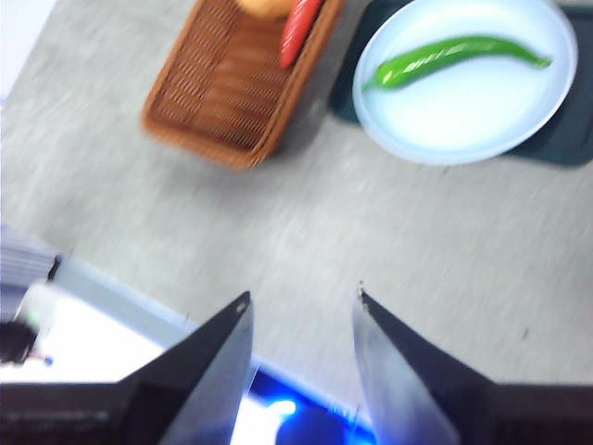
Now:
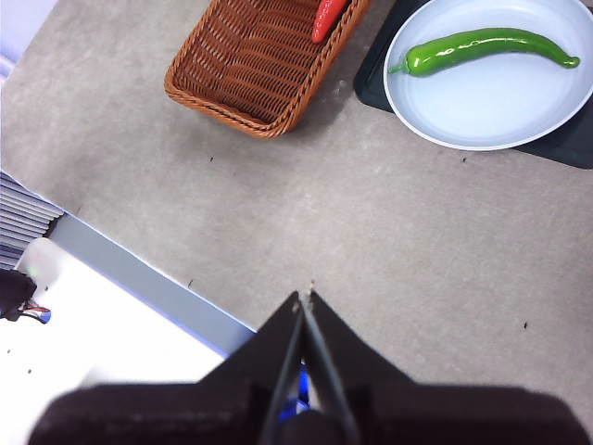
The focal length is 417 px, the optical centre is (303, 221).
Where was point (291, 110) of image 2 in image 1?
[268, 136]
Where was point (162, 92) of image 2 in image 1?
[142, 128]
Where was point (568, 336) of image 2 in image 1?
[569, 342]
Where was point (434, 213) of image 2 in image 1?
[421, 227]
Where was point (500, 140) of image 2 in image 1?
[479, 147]
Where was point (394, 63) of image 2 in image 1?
[364, 80]
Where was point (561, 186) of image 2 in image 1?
[546, 188]
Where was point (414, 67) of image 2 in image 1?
[385, 83]
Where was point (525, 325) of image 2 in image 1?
[526, 332]
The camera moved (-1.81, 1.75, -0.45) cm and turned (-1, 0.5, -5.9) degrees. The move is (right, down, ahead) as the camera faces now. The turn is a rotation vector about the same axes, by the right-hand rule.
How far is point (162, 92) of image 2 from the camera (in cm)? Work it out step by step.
In image 1: (142, 128)
Lens distortion: small
Corrected for the turn = (142, 128) rotated by (1, -0.5, 5.9) degrees = (148, 104)
Parallax in x = 148 - 162 = -14 px
Pixels from centre = 148 - 303 = -155 px
Depth = (focal length × move right - pixels from centre × move ahead) / parallax = (417 × (-1.81) - (-155) × (-0.45)) / (-14) = (-754.77 - 69.75) / (-14) = -824.52 / (-14) = 58.9 cm
